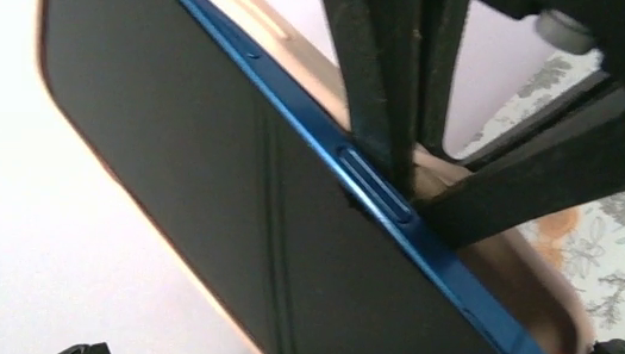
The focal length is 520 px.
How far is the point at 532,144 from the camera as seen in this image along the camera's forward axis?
0.236ft

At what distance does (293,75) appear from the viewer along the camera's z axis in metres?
0.097

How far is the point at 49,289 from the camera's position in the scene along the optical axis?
15.86 inches

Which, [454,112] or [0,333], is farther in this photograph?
[454,112]

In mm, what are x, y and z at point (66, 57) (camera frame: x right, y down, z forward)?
(-63, -30, 135)

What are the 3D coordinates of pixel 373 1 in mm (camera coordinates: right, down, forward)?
(8, -24, 70)

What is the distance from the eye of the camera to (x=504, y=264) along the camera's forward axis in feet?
0.304

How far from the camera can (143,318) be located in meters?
0.438

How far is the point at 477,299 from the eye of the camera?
0.086 metres

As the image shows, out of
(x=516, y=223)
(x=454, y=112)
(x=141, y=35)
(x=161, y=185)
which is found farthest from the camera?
(x=454, y=112)

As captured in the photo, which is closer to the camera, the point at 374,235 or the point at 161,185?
the point at 374,235

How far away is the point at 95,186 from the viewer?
395mm

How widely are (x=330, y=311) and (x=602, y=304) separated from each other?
0.843ft

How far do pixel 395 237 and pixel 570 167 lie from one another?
0.033 m

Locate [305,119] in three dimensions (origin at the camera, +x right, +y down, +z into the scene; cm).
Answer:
(-0.1, -1.0, 9.2)

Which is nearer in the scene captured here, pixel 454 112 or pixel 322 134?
pixel 322 134

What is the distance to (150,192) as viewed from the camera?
0.140 m

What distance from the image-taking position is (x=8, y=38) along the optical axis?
34.9 centimetres

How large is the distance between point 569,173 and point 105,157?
12.4 cm

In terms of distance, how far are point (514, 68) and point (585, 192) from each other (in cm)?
48.3

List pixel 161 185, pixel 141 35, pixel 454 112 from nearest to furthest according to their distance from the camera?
pixel 141 35 → pixel 161 185 → pixel 454 112

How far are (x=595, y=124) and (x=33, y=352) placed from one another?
45.8 cm

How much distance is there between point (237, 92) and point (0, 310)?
38.7cm
